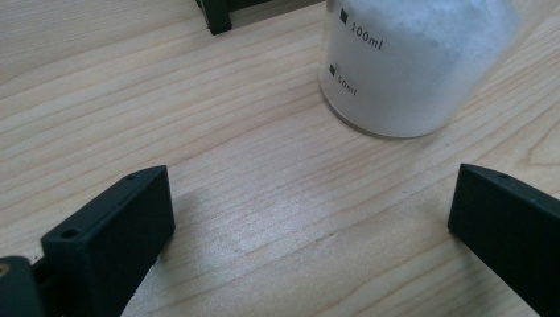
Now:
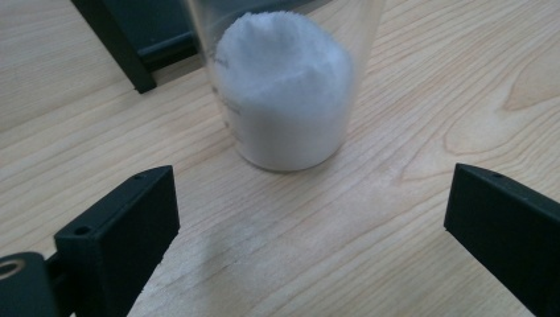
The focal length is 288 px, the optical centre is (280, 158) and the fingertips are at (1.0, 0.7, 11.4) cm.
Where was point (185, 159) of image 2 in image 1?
[267, 110]
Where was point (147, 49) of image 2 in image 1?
out of view
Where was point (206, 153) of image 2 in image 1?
[292, 108]
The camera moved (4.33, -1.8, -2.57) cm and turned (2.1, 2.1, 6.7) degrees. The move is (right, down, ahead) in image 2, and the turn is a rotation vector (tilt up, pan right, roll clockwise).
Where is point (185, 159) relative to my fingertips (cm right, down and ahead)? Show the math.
Same point in image 1: (267, 110)
Lens distortion: small
With the camera's turn undone = (267, 110) rotated by (-2.1, -2.1, -6.7) degrees = (252, 123)
Parallax in x = 252 − 185 = 67 px
Pixels from centre = 252 − 280 = -28 px
Depth = (focal length × move right − pixels from centre × move ahead) / parallax = (288 × 4.33 − (-28) × (-2.57)) / 67 = (1247.04 − 71.96) / 67 = 1175.08 / 67 = 17.5 cm
Right of the camera = (x − centre x) × depth / focal length = (185 − 280) × 17.5 / 288 = -5.8 cm
Down from the camera = (y − centre y) × depth / focal length = (159 − 158) × 17.5 / 288 = 0.1 cm
From the fingertips = (right, down, depth) − fingertips = (-5.8, 0.1, 17.5) − (1.0, 0.7, 11.4) = (-6.8, -0.6, 6.1) cm
If I closed now, would that point be between the fingertips? no
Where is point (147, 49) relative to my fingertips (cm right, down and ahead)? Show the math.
Same point in image 1: out of view, so can't triangulate
Depth ≈ 20.5 cm
Right of the camera ≈ -9.6 cm
Down from the camera ≈ -7.9 cm
From the fingertips = (right, down, depth) − fingertips = (-9.6, -7.9, 20.5) − (1.0, 0.7, 11.4) = (-10.6, -8.6, 9.1) cm
If I closed now, would that point be between the fingertips? no
